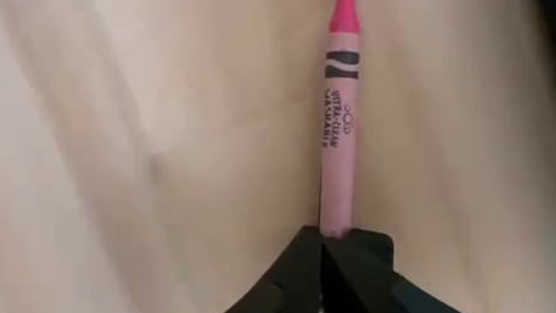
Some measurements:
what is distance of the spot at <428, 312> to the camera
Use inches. 2.3 inches.
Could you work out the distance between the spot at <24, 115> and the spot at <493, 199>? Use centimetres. Straight line: 13.6 centimetres.
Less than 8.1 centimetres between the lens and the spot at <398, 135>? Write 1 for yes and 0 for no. 0
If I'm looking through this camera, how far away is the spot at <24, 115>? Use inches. Depth: 4.5 inches.
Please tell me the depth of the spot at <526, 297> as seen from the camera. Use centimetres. Approximately 11.0 centimetres.
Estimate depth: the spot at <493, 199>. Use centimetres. I'd say 10.9 centimetres.
